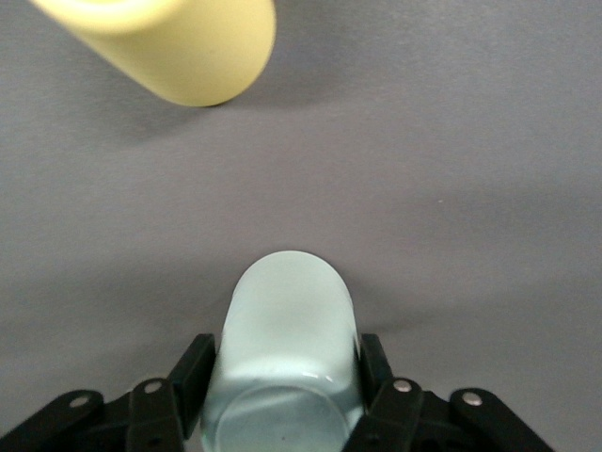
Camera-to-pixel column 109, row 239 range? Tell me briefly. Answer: About 19.2 centimetres from the camera.
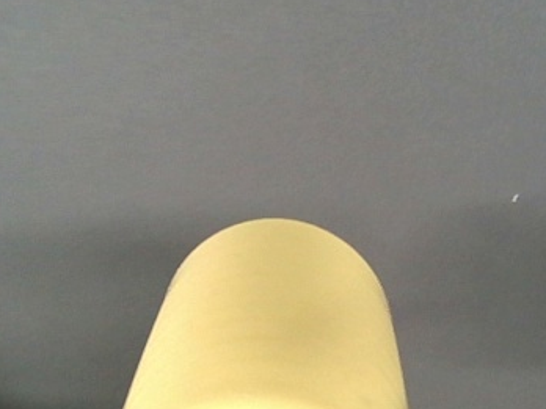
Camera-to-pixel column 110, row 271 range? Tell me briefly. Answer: About 33.1 centimetres from the camera.
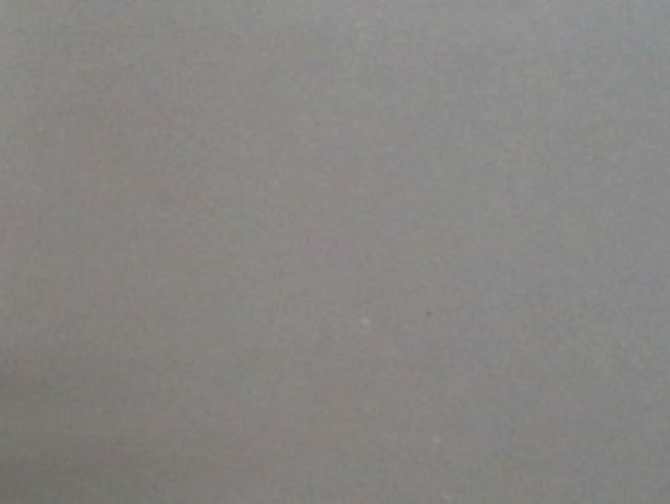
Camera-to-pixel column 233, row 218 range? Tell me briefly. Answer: About 57.7 centimetres from the camera.
